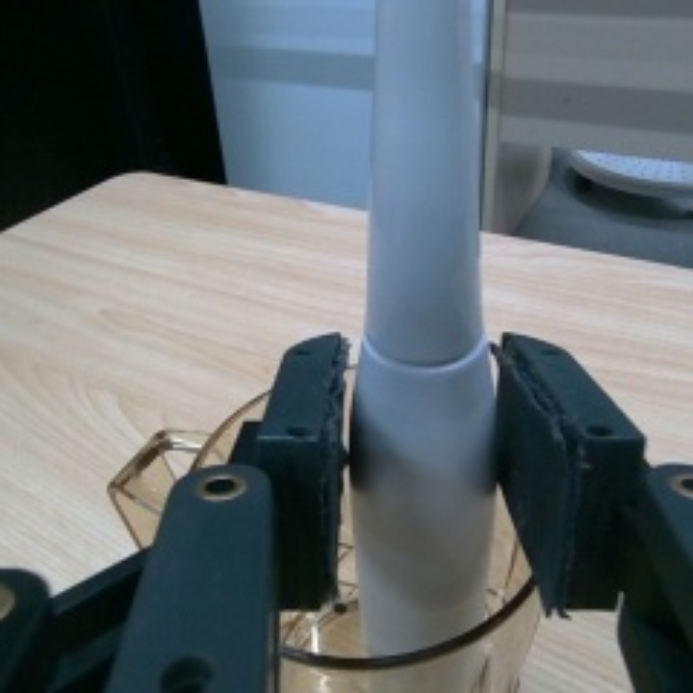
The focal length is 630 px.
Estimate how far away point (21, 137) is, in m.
1.222
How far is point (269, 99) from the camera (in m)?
1.497
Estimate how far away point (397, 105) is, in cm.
7.4
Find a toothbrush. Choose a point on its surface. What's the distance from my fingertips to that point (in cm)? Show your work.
Where the fingertips would meet: at (417, 394), depth ~ 11.2 cm
Toothbrush: at (423, 218), depth ~ 7.7 cm
Forward = object depth - fingertip depth = 7.7 - 11.2 = -3.5 cm
Right of the fingertips ~ -0.2 cm
Down from the fingertips ~ -2.4 cm
Distance = sqrt(forward**2 + right**2 + down**2) = sqrt((-3.5)**2 + (-0.2)**2 + (-2.4)**2) = 4.2 cm
